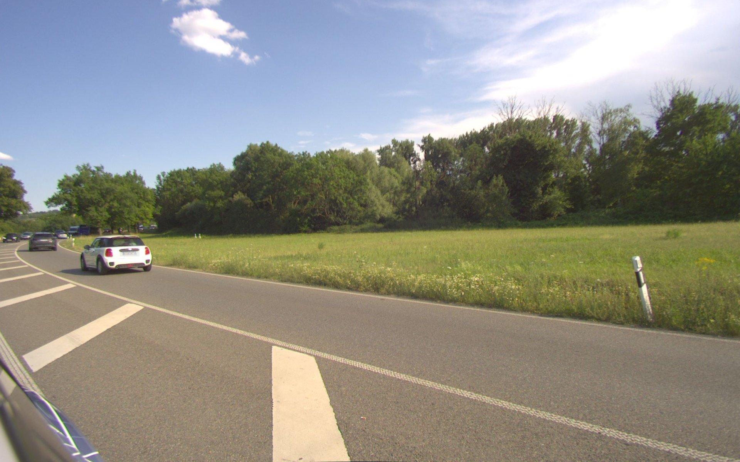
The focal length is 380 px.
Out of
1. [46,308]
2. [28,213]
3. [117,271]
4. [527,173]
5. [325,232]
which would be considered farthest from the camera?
[28,213]

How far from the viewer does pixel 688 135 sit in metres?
37.7

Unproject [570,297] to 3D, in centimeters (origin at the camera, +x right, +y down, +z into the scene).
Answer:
(392, 125, 729)

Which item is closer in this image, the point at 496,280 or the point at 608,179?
the point at 496,280

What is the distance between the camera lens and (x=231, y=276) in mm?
13959

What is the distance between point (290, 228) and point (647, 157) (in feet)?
168

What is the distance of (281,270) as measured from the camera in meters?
13.4

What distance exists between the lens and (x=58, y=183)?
78477mm

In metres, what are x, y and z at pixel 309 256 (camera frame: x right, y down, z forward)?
(-2.41, 1.15, 16.90)

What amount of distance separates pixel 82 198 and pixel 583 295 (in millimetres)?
93628

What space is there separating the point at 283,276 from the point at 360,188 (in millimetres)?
67819

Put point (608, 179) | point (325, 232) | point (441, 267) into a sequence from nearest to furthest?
1. point (441, 267)
2. point (608, 179)
3. point (325, 232)

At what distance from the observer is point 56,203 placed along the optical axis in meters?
76.5

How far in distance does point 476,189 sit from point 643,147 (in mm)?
18577

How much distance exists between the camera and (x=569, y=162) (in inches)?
1955

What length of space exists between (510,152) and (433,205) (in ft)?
40.7

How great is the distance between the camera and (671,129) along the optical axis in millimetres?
38370

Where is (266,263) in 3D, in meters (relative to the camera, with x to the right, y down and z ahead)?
(-3.70, 1.25, 14.47)

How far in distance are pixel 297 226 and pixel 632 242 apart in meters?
56.0

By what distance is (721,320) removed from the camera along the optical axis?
571 centimetres

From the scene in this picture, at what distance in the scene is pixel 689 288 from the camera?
677cm

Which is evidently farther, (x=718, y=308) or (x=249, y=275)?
(x=249, y=275)

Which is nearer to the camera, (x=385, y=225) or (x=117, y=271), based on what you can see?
(x=117, y=271)
